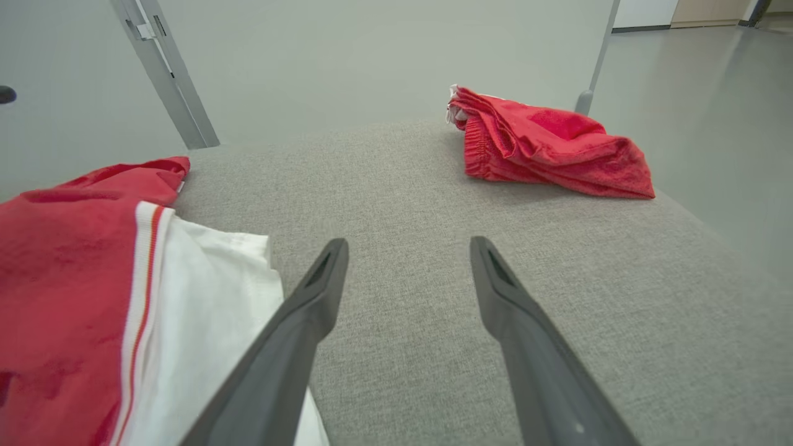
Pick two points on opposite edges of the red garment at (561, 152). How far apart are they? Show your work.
True size: about 15.3 cm
Edge pixels: (465, 131), (649, 172)
Size in the image = sqrt((649 - 465)^2 + (172 - 131)^2) = 189 px
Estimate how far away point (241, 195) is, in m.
0.274
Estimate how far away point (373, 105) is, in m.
0.725
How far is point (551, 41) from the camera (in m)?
0.716
